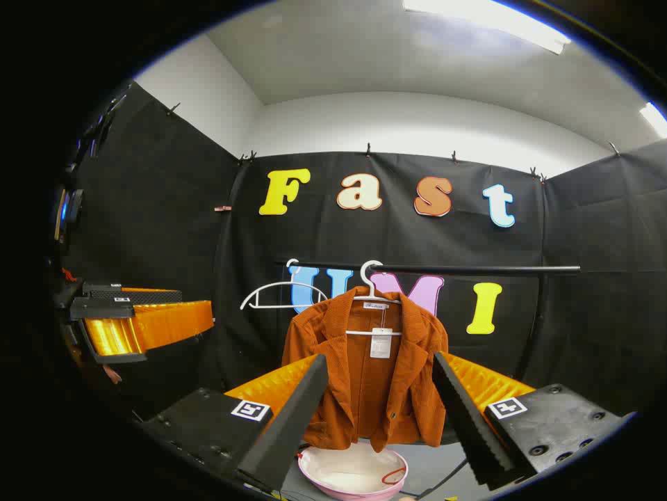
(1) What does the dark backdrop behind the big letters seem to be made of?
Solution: Black fabric
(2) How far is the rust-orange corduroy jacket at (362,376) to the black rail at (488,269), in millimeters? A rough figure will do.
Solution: 425 mm
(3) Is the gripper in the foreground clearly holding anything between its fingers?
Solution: No, its two fingers are spread apart in front of the hanging jacket, and nothing is clearly gripped between them.
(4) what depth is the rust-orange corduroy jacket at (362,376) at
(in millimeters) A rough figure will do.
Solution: 482 mm
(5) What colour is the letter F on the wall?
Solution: The letter F is yellow.
